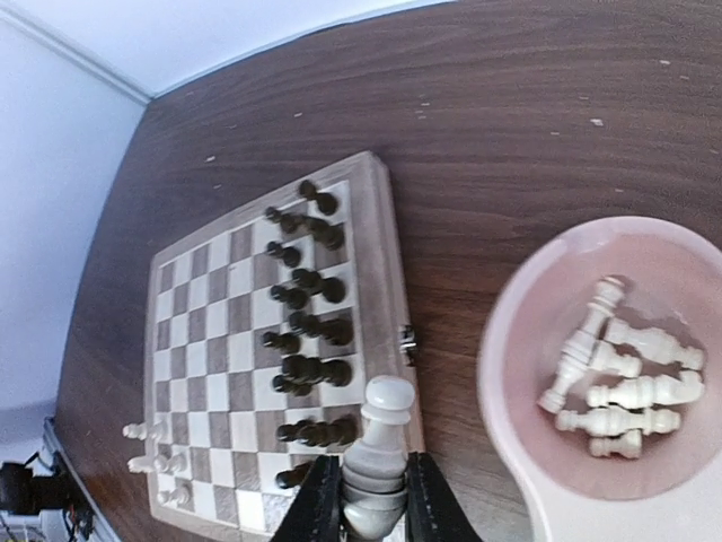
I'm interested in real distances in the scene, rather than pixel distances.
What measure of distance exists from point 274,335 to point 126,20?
607 mm

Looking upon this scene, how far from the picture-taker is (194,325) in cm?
31.9

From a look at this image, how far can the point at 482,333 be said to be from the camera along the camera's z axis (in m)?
0.222

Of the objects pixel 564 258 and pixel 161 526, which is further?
pixel 161 526

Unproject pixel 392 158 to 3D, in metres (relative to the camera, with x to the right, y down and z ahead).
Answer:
(0.020, -0.086, 0.292)

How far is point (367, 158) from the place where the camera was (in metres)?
0.273

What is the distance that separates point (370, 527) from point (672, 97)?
0.993 feet

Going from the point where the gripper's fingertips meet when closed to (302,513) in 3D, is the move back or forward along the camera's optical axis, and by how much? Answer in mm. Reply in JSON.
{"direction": "back", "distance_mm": 27}

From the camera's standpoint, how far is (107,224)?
57.6 centimetres

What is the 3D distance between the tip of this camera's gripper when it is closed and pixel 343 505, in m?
0.015

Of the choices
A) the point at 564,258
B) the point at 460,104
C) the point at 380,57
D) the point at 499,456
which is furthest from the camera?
the point at 380,57

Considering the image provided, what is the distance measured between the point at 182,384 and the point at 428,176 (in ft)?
0.902

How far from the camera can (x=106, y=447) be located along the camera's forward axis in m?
0.403

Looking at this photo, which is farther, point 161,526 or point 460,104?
point 161,526

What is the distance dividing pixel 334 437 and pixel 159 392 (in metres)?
0.222

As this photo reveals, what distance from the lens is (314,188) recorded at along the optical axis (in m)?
0.252

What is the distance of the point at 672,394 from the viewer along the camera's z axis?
0.144 metres

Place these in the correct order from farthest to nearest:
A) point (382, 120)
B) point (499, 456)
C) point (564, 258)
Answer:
point (382, 120), point (499, 456), point (564, 258)

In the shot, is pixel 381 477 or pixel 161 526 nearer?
pixel 381 477

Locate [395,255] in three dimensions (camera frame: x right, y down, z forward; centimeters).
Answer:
(1.9, -0.8, 25.3)

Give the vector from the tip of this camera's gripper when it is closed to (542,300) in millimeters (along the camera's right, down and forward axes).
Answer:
(85, -38, 83)

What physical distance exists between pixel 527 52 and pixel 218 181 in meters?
0.344

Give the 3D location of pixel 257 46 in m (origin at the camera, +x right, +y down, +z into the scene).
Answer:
(-0.157, -0.318, 0.474)

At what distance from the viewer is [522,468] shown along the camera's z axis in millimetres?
143

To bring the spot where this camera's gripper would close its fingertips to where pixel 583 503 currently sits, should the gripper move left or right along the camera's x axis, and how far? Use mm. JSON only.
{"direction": "right", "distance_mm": 92}

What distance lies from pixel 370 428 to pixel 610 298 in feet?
0.521

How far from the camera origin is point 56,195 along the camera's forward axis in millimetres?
567
